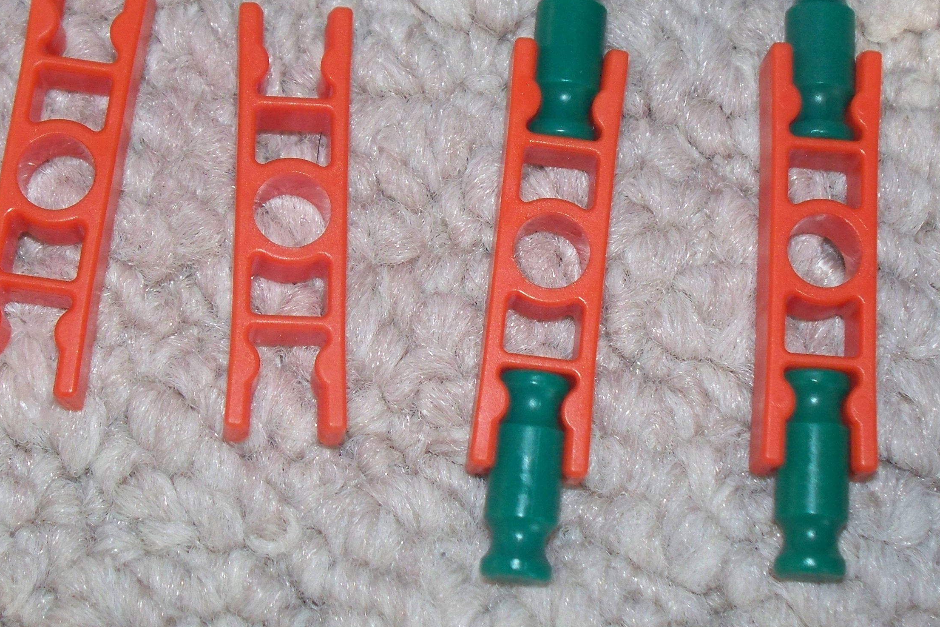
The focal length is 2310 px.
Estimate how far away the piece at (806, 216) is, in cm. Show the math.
Edges: (785, 41), (771, 472)
Real size ≈ 3.8 cm
Size in the image = √((785 − 771)² + (472 − 41)²) = 431 px
Distance from the camera = focal length × real size ÷ size in the image = 2310 × 3.8 ÷ 431 = 20.4 cm
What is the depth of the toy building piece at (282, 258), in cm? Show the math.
Edges: (338, 7), (327, 445)
Real size ≈ 3.8 cm
Size in the image = √((338 − 327)² + (445 − 7)²) = 438 px
Distance from the camera = focal length × real size ÷ size in the image = 2310 × 3.8 ÷ 438 = 20.0 cm
